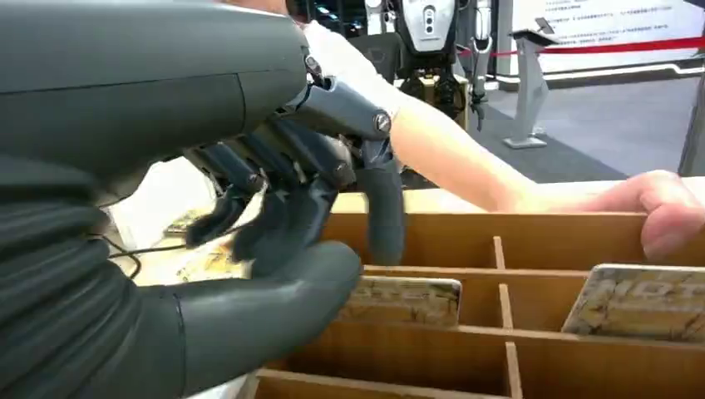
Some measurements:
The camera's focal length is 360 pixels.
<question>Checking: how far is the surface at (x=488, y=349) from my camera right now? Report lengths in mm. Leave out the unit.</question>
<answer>130</answer>
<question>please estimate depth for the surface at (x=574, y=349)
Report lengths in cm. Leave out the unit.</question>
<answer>12.2</answer>
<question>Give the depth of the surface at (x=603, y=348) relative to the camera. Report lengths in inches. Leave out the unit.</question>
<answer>4.7</answer>
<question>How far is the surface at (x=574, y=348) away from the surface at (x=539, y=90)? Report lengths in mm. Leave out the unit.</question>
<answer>2691</answer>
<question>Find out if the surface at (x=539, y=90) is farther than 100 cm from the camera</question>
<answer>yes</answer>
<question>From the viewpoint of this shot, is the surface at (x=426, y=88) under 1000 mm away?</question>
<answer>no</answer>
